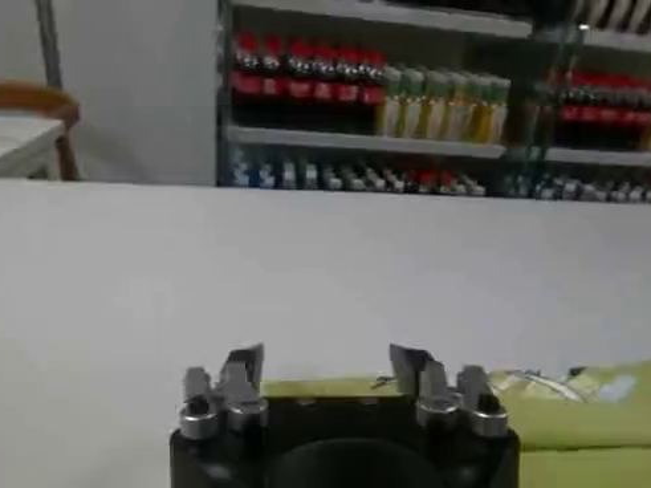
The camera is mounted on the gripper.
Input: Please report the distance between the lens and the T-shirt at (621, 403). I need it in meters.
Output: 0.298 meters
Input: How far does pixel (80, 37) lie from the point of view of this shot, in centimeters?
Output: 158.7 centimeters
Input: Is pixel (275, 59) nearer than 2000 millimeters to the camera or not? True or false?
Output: true
